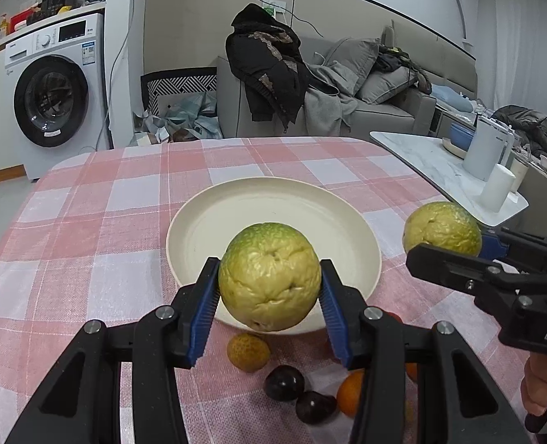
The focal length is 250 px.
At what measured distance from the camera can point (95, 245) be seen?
0.22 meters

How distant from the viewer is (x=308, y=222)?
281 millimetres

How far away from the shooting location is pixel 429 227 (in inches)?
4.66

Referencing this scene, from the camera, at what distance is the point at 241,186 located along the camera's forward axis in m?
0.29

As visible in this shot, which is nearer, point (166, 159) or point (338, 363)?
point (338, 363)

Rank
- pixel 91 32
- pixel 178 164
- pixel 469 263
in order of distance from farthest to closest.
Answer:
pixel 91 32 → pixel 178 164 → pixel 469 263

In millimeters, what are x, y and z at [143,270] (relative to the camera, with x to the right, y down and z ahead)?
(-119, 47, 208)

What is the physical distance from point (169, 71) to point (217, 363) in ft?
5.75

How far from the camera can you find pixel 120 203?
0.28 m

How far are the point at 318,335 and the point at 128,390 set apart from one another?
0.489 feet

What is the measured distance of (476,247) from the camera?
108 millimetres

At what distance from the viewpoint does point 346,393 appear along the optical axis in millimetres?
123

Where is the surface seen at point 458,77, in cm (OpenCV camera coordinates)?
(227.7, -167.8, 204.1)

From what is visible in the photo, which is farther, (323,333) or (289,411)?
(323,333)

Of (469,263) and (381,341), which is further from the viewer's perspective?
(469,263)

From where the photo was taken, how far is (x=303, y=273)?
0.10 meters

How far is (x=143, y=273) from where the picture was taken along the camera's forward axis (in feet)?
0.68

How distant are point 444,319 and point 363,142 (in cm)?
43.6

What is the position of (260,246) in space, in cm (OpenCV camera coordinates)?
(-0.5, 1.0, 10.1)

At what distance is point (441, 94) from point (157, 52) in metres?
2.19

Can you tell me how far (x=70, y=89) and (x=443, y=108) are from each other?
227.3 centimetres

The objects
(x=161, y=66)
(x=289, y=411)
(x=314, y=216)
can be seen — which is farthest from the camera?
(x=161, y=66)

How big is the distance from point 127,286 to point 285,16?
1906 mm
